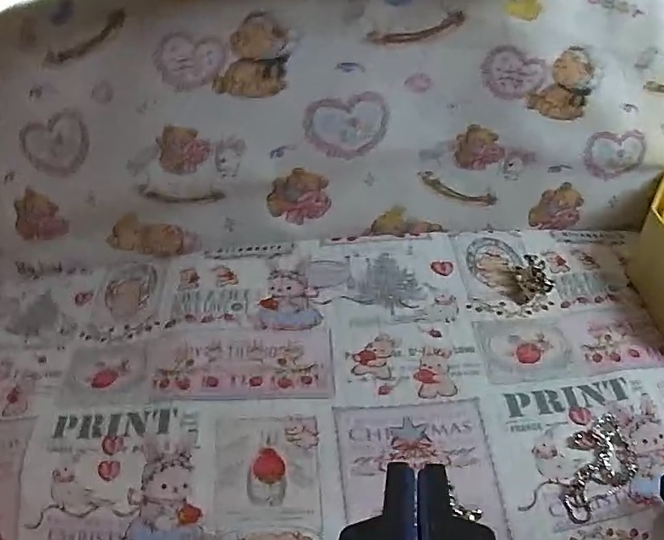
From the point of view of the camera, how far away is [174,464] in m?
0.164

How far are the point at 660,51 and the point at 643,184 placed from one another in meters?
0.078

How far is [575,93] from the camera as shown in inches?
8.01

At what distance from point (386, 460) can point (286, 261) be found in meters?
0.110

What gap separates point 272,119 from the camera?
0.693 feet

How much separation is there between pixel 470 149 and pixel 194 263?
138 millimetres

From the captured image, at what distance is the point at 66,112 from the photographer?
19.5cm

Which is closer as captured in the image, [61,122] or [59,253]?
[61,122]

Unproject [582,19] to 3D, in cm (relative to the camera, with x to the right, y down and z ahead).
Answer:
(9.8, -10.9, 18.1)

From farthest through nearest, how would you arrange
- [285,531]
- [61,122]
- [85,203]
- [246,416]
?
[85,203] → [61,122] → [246,416] → [285,531]

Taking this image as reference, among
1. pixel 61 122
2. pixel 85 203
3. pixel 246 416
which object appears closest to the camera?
pixel 246 416

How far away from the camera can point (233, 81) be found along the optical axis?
0.647 ft

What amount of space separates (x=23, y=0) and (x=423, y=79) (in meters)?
0.172

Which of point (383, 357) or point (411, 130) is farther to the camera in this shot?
point (411, 130)

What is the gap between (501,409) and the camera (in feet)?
0.584

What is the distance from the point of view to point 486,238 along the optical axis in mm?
249

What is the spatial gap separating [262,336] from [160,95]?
108 millimetres

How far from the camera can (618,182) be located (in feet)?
0.776

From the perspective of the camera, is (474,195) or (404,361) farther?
(474,195)

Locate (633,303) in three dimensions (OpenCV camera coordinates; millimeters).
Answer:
(141, 12, 215)

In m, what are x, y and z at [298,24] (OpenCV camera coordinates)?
(-0.015, -0.094, 0.183)

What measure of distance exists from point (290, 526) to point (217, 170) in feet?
0.492

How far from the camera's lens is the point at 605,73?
0.647 feet
